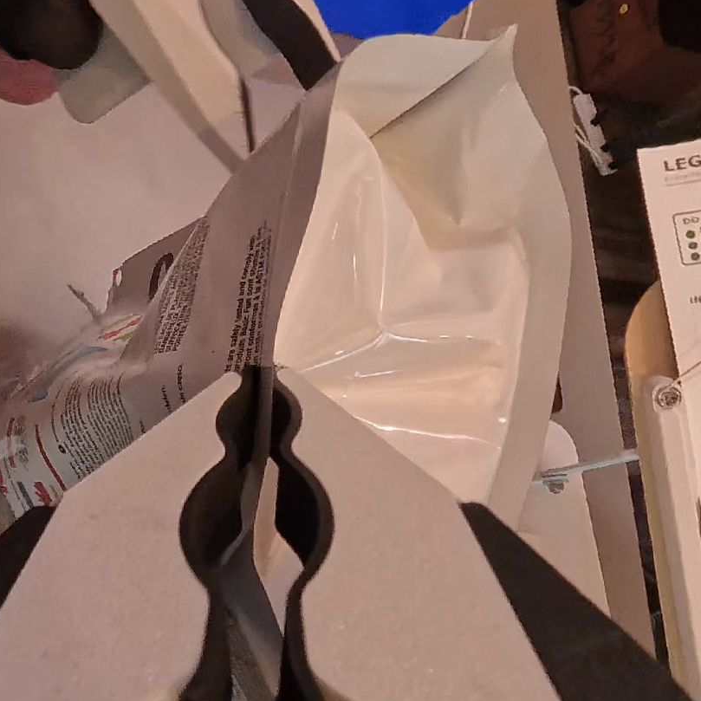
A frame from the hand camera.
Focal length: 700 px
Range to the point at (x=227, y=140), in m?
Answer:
0.206 m.
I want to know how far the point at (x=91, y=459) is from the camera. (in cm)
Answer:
20.5 cm.
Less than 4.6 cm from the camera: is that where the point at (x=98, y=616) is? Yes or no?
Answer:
No.
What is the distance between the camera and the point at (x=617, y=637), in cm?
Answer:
7.7 cm.
